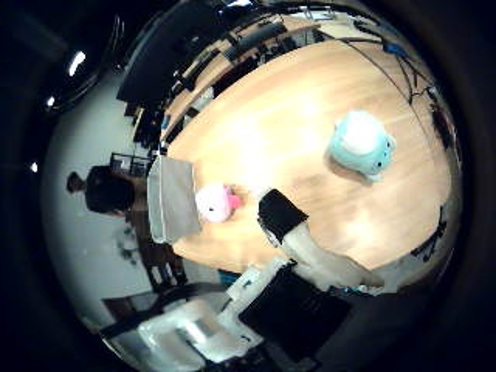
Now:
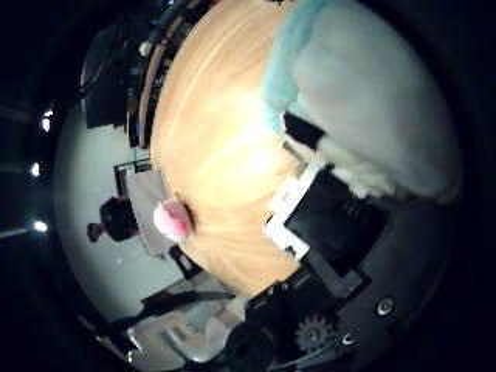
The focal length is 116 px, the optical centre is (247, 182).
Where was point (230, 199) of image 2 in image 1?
[293, 178]
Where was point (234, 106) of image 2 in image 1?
[307, 134]
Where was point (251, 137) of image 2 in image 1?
[314, 148]
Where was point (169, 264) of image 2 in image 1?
[139, 272]
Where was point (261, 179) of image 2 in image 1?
[317, 166]
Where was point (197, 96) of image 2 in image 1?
[277, 120]
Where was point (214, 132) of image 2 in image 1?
[290, 142]
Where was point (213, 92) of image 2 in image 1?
[292, 123]
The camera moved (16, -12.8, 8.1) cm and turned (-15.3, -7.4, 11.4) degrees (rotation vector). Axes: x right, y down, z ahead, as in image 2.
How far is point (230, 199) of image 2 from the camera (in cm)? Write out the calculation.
Match in image 1: (293, 178)
Lens distortion: small
With the camera's turn undone = (293, 178) rotated by (15.3, 7.4, -11.4) degrees = (310, 133)
Disparity in x = 310 − 230 = 80 px
Pixels from centre = 310 − 247 = 63 px
Depth = (focal length × move right − pixels from centre × move ahead) / disparity = (116 × 16 − 63 × 8.1) / 80 = (1856 − 510.3) / 80 = 1345.7 / 80 = 16.8 cm
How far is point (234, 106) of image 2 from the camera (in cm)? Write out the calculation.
Match in image 1: (307, 134)
Lens distortion: too large to triangulate
Depth by eye ≈ 11.4 cm
